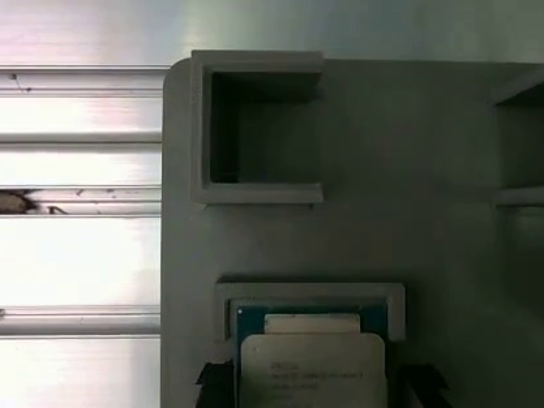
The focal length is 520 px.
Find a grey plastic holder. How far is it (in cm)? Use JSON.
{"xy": [253, 151], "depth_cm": 16.7}
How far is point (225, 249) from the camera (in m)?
0.165
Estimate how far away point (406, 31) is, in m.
0.175
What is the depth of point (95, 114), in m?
0.171
